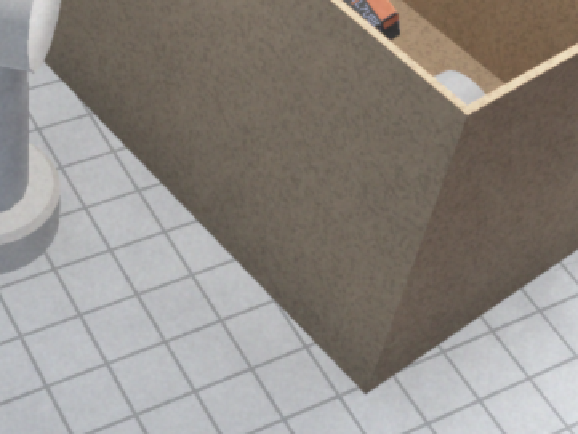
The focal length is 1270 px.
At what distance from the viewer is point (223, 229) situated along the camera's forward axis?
75.4 centimetres

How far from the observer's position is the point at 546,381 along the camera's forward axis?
0.736 meters

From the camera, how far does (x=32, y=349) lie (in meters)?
0.695

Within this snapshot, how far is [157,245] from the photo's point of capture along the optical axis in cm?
75.6

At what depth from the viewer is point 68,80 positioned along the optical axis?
82.8 centimetres

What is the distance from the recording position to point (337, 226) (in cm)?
66.0
